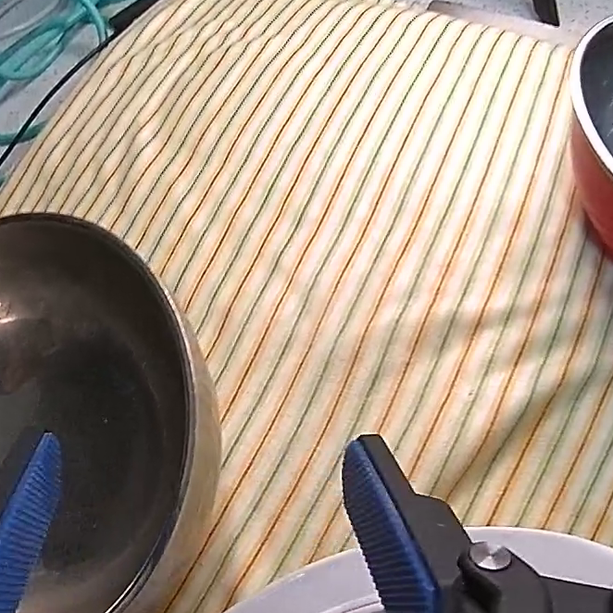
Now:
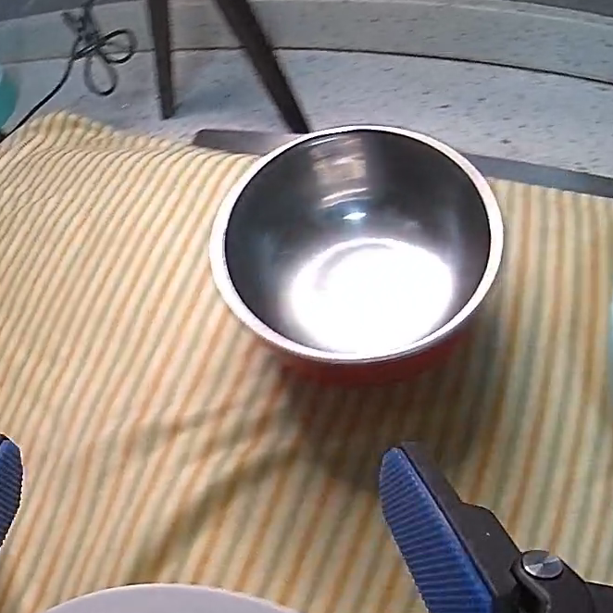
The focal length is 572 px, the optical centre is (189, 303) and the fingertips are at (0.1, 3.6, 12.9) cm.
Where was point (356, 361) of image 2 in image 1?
out of view
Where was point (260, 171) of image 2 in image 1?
[596, 35]
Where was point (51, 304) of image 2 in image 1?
[290, 153]
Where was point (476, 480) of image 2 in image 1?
out of view
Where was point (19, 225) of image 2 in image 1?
[234, 62]
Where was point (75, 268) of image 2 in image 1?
[321, 116]
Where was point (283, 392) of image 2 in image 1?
[600, 295]
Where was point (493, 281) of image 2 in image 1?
out of view
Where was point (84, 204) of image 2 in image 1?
[322, 48]
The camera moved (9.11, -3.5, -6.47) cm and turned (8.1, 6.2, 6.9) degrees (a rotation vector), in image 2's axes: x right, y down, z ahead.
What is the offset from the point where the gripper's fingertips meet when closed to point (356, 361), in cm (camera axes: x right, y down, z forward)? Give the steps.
Same point in image 1: out of view, so can't triangulate
Depth by eye ≈ 18.3 cm
Right of the camera ≈ 5.5 cm
Down from the camera ≈ 1.9 cm
From the fingertips = (right, down, depth) - fingertips = (5.5, 1.9, 18.3) - (0.1, 3.6, 12.9) = (5.4, -1.7, 5.4) cm
Between the fingers? no
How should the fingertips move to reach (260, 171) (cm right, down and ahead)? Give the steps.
Same point in image 1: (596, 35)
Lens distortion: too large to triangulate
Depth by eye ≈ 24.1 cm
Right of the camera ≈ 3.1 cm
Down from the camera ≈ -5.7 cm
From the fingertips = (right, down, depth) - fingertips = (3.1, -5.7, 24.1) - (0.1, 3.6, 12.9) = (3.0, -9.3, 11.2) cm
Between the fingers? no
